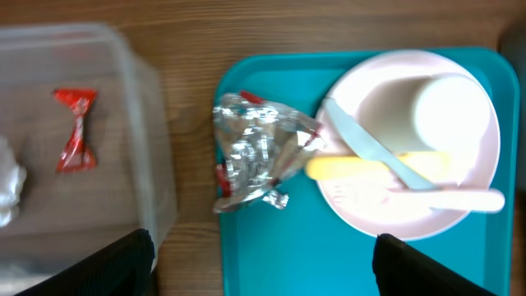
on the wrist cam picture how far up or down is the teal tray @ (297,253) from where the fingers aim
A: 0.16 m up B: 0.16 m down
B
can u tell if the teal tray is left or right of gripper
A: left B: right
B
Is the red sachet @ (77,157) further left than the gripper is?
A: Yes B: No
A
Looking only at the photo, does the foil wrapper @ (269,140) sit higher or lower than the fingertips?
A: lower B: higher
B
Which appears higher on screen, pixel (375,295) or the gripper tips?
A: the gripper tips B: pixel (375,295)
A
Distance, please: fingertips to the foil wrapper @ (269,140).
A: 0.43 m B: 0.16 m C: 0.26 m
B
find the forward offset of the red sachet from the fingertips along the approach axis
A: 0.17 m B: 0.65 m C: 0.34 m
A
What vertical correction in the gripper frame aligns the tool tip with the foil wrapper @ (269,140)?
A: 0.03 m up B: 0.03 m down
B
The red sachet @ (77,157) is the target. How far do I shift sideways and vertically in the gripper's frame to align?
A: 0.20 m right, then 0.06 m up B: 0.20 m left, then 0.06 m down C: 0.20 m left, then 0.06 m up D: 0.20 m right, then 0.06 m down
B
